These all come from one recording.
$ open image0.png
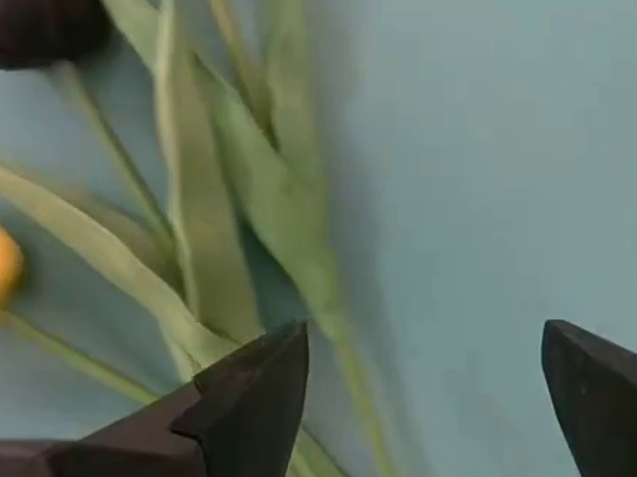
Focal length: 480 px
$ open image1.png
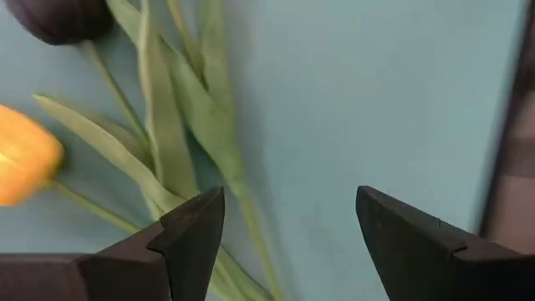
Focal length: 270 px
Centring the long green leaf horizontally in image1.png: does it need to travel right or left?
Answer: right
